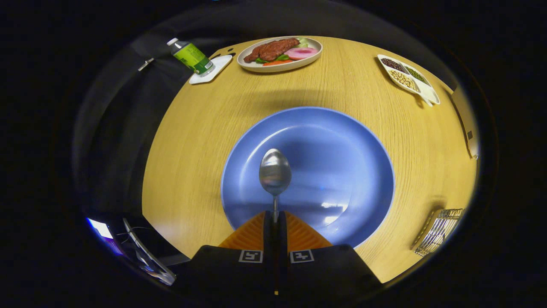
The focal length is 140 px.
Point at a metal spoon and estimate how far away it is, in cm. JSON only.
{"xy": [274, 172], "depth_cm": 15.5}
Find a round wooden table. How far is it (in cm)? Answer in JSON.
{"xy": [192, 149], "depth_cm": 24.6}
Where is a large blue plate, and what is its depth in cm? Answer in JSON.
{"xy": [363, 171], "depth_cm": 15.2}
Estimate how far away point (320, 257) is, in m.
0.055
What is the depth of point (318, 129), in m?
0.178
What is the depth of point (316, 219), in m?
0.155
